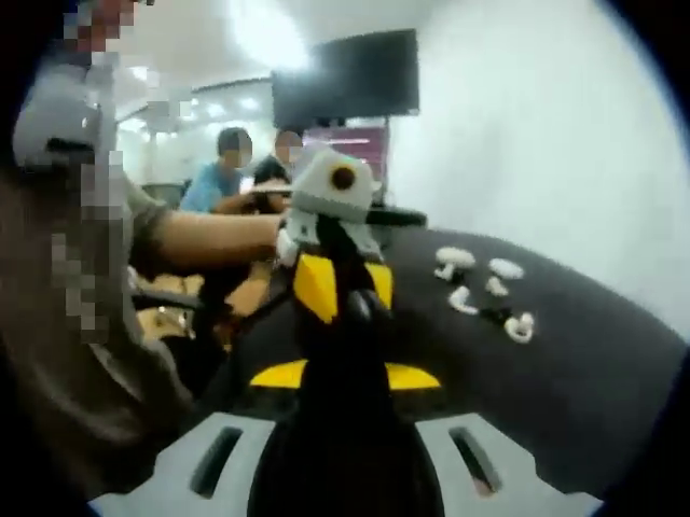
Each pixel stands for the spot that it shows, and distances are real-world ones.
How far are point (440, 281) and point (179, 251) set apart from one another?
349 mm

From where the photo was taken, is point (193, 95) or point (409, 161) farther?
point (193, 95)

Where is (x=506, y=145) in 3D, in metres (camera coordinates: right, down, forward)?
(0.604, -0.431, 0.624)

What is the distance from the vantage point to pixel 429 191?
1.348 metres

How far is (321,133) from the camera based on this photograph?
0.815 m

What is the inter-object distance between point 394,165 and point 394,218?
3.348 ft

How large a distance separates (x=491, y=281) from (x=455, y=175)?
3.272 feet

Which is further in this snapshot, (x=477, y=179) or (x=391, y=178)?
(x=391, y=178)

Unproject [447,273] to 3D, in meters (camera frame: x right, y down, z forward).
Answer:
(0.132, 0.017, 0.275)

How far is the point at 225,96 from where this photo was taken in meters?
2.105

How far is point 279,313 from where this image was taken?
182 mm

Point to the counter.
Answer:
[582,366]

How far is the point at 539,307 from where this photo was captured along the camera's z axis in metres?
0.195

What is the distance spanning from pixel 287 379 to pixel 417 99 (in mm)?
762

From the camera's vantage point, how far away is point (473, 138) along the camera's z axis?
821 millimetres

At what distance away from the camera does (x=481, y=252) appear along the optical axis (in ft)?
1.505

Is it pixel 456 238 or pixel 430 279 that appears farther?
pixel 456 238

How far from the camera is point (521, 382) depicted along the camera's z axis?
98 millimetres
